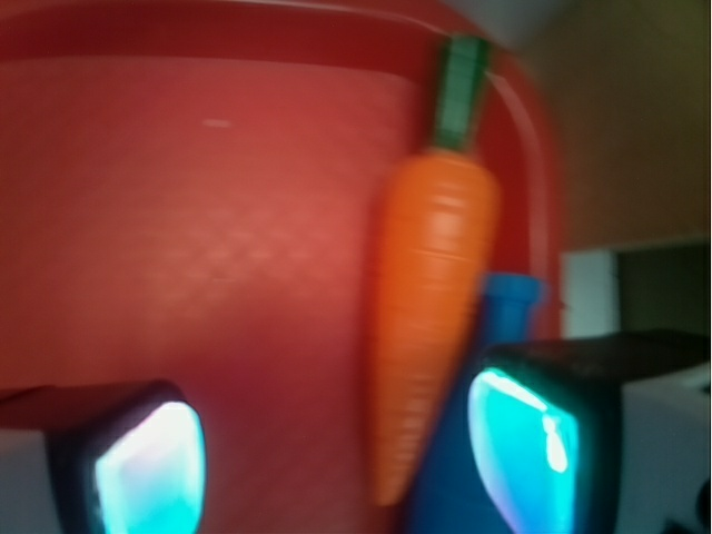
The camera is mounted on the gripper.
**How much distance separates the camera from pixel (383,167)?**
11.6 centimetres

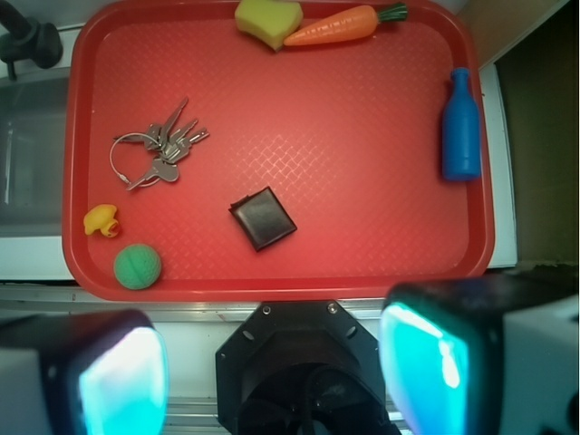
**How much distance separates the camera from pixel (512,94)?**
29.2 centimetres

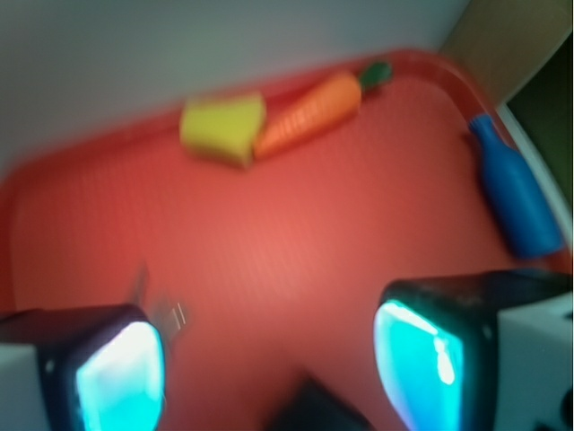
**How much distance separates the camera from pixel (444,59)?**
24.9 centimetres

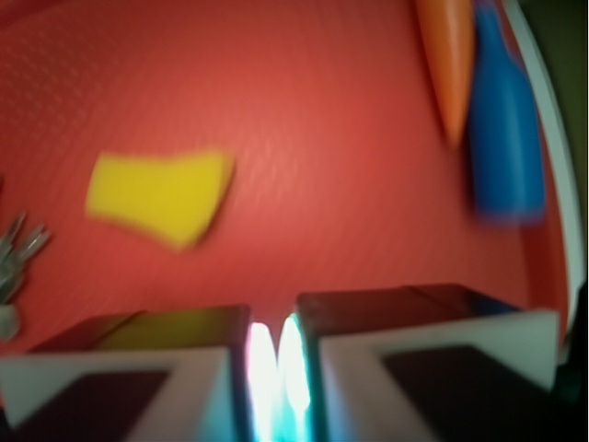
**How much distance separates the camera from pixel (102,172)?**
15.4 centimetres

